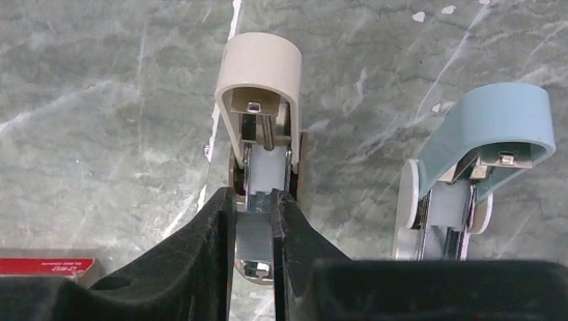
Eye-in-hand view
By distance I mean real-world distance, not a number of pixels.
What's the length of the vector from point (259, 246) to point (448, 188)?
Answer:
about 7.0 centimetres
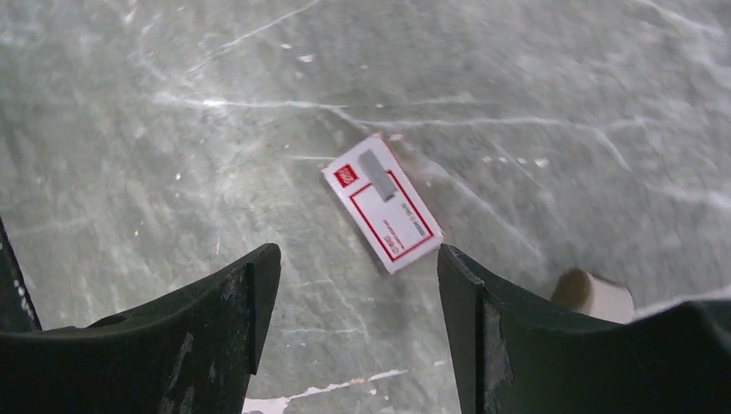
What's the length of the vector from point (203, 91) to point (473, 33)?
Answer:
about 15.6 centimetres
